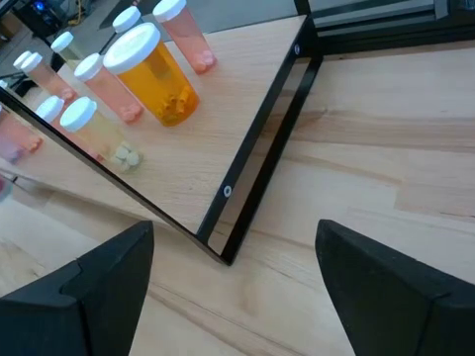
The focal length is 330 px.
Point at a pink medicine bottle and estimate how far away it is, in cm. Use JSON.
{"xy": [179, 18], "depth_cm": 22.0}
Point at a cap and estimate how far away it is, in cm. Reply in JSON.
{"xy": [134, 47], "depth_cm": 19.3}
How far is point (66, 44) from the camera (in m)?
0.313
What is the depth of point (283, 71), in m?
0.212
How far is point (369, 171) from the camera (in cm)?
20.5
